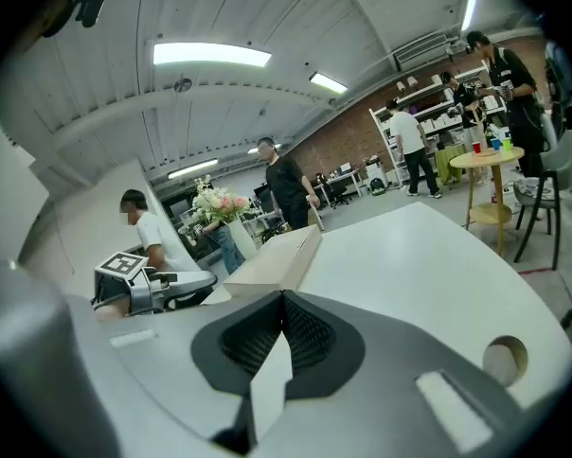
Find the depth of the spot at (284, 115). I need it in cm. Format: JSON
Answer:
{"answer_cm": 337.5}
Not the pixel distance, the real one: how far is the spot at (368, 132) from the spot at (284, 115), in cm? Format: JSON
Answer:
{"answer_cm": 251.8}
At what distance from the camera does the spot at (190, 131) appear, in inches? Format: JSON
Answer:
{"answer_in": 86.9}
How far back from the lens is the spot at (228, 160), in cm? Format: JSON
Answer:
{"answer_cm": 443.9}
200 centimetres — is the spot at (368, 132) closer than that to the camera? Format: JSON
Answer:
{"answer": false}
